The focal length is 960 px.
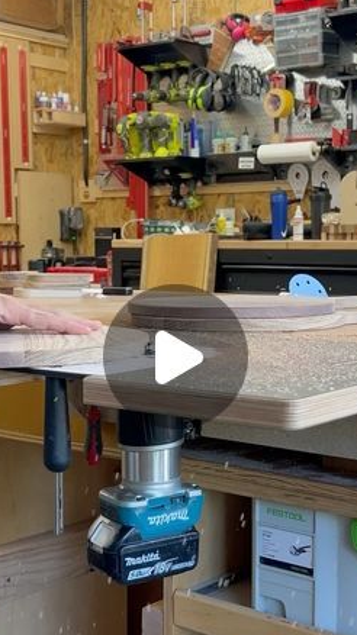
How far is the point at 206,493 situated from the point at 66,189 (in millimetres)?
5199

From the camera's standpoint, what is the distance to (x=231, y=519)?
1636 mm

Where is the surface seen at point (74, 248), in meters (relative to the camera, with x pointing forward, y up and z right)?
(6.61, 0.47, -0.71)

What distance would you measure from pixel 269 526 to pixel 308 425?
815 millimetres

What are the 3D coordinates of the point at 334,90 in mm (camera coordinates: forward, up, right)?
(4826, 1127, 775)

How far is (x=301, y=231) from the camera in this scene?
13.1 ft

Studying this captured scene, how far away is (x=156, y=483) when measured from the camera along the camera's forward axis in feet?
3.15

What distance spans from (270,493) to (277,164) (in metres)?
3.81

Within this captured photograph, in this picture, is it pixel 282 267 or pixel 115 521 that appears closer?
pixel 115 521

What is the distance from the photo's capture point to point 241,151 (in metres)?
5.24

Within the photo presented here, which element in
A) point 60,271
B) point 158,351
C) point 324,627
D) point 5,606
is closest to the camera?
point 158,351

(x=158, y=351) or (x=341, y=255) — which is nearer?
(x=158, y=351)

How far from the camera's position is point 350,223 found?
351cm

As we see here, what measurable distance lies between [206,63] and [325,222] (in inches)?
77.6

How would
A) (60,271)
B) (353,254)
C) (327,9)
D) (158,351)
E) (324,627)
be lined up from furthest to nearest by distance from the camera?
(327,9)
(353,254)
(60,271)
(324,627)
(158,351)

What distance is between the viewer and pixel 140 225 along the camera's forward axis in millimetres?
5694

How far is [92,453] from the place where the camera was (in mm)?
1310

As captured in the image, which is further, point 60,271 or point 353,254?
point 353,254

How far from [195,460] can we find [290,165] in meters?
3.65

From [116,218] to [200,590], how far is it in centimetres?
486

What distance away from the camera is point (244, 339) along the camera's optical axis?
3.64 ft

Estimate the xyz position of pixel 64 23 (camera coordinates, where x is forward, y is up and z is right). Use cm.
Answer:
(656, 198, -77)

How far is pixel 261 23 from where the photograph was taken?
17.1ft
